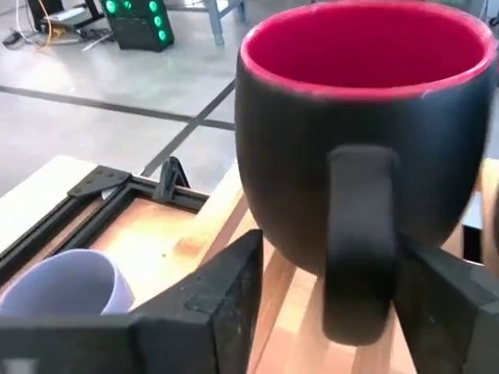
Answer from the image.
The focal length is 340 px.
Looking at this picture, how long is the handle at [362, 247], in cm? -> around 5.6 cm
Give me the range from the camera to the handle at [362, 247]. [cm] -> 8.1 cm from the camera.
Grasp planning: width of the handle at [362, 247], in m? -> About 0.017 m.
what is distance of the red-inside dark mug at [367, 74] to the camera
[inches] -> About 6.0 in.
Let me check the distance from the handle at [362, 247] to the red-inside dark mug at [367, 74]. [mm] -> It comes to 98 mm.
